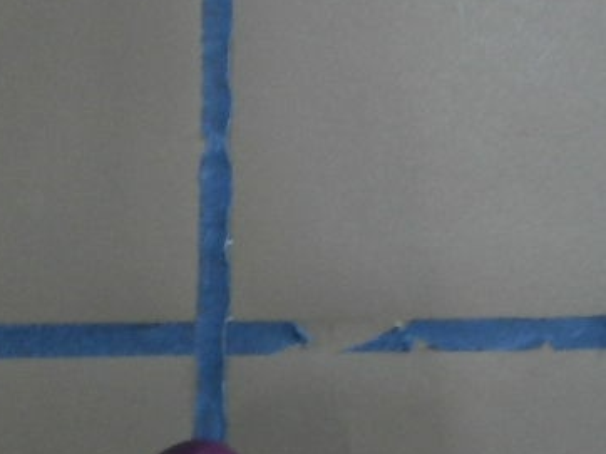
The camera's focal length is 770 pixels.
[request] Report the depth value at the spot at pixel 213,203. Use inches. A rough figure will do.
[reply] 10
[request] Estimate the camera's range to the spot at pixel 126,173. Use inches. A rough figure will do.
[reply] 10
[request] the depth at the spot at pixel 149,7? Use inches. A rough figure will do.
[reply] 10
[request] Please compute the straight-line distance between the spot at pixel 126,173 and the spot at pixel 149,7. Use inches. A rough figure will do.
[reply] 2
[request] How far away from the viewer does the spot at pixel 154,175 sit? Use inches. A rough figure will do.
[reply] 10
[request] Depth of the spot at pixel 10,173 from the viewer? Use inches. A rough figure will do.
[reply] 10
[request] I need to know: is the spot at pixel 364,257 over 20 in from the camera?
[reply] no
